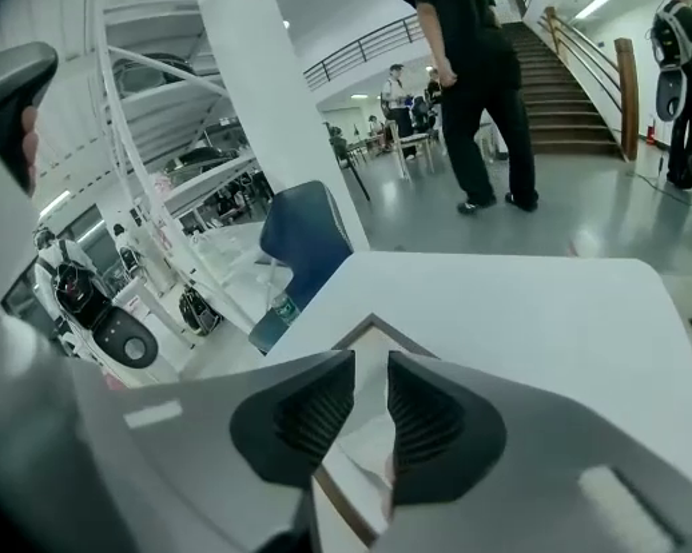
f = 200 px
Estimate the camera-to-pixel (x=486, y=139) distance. roughly 69.4 in
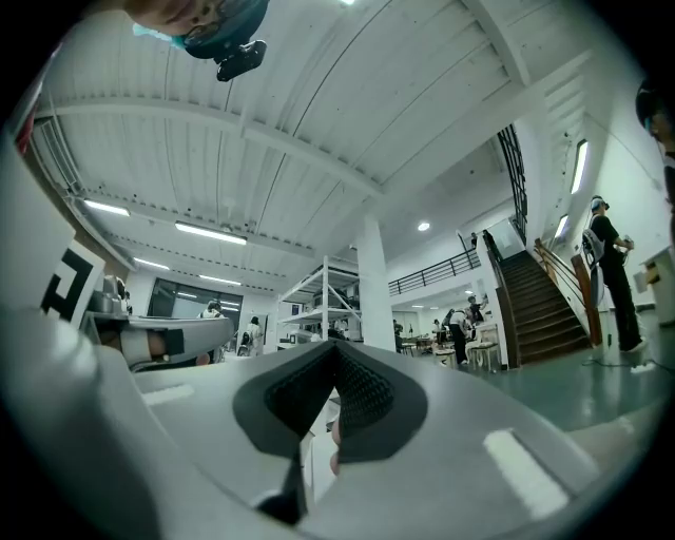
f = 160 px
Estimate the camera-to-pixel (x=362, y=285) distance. roughly 73.1 in
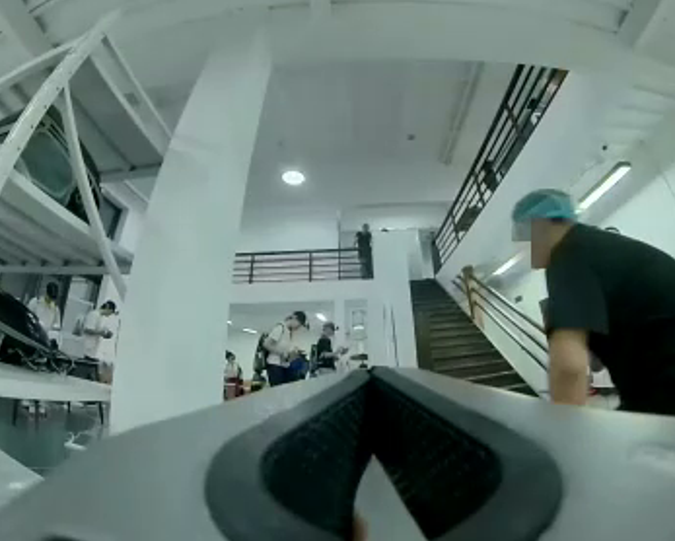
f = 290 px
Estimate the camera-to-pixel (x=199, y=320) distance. roughly 31.8 in
